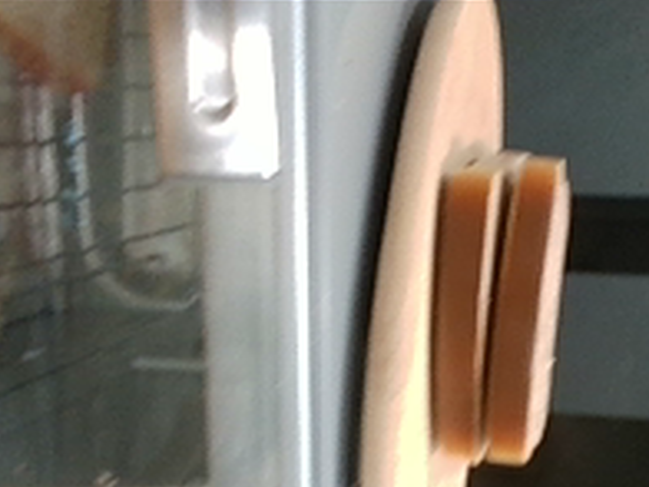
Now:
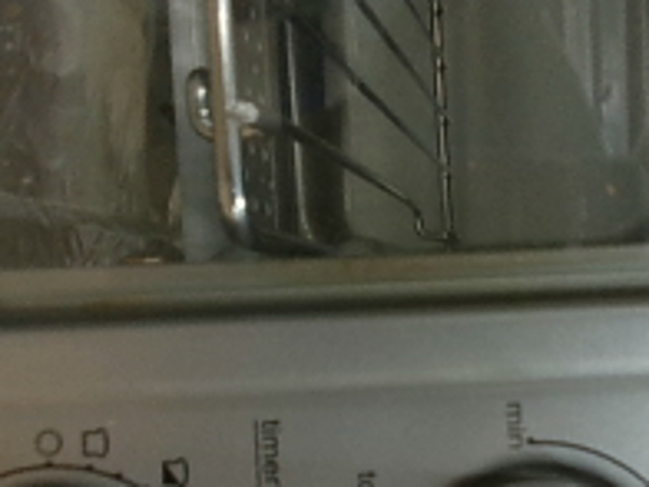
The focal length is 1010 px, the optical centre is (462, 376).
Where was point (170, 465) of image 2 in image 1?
out of view
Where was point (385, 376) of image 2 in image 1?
out of view
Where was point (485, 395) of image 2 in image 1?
out of view
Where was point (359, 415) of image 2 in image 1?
out of view
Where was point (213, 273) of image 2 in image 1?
out of view
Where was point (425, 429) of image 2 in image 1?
out of view
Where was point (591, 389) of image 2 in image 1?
out of view
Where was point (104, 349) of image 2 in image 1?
out of view
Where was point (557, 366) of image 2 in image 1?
out of view
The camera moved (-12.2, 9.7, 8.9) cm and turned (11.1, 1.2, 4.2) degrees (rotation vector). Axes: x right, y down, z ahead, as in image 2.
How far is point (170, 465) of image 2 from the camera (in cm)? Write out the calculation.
In image 1: out of view, so can't triangulate
Depth: about 13.0 cm
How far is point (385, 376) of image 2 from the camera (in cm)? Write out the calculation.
In image 1: out of view, so can't triangulate
Depth: about 13.0 cm
